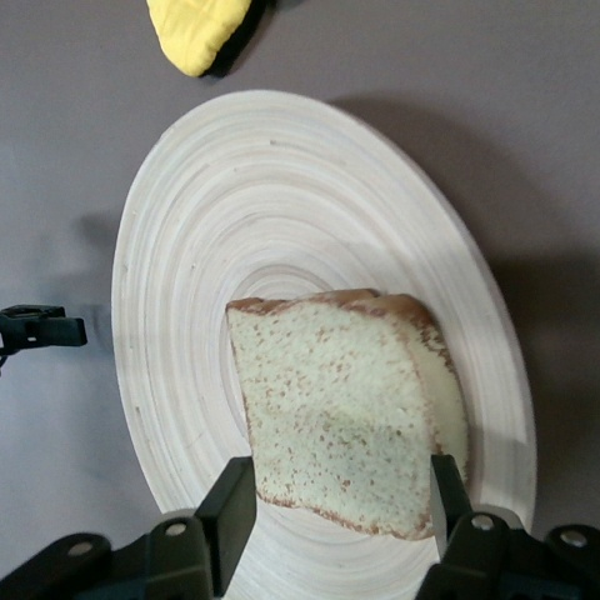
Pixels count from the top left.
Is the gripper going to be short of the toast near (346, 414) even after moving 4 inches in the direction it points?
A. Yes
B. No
B
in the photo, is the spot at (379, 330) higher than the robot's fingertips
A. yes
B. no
A
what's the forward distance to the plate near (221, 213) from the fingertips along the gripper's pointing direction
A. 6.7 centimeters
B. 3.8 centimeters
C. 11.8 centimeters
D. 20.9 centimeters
C
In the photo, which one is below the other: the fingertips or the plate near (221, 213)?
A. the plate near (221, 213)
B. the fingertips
B
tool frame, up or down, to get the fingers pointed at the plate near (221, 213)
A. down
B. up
B
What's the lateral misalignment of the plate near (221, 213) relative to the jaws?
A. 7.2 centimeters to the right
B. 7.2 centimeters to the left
B
